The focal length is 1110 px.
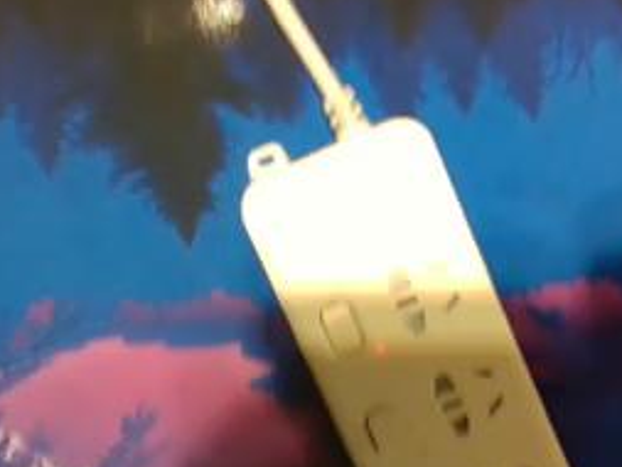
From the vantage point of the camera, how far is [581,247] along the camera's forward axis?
0.426m

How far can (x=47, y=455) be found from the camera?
42.1 centimetres

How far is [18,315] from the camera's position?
415 millimetres

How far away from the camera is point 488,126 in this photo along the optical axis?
1.376ft

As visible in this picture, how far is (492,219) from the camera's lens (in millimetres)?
423

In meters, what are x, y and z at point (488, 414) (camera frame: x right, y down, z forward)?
(0.064, 0.065, 0.399)

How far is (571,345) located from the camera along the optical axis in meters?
0.430

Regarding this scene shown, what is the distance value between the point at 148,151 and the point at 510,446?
17.1cm

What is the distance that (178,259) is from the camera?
16.38 inches

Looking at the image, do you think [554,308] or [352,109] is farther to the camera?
[554,308]

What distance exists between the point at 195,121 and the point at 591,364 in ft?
0.583

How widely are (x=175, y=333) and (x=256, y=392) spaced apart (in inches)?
1.52

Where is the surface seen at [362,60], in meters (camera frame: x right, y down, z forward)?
(0.019, -0.063, 0.414)

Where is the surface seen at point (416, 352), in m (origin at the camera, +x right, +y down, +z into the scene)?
(0.038, 0.042, 0.395)

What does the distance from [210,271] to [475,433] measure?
115 mm

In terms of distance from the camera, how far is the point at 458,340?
15.56 inches

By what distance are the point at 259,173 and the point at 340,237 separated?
44 millimetres

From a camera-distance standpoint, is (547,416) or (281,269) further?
(547,416)

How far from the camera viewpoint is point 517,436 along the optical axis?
401mm

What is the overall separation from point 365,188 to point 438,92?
0.052m

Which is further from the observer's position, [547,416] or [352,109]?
[547,416]
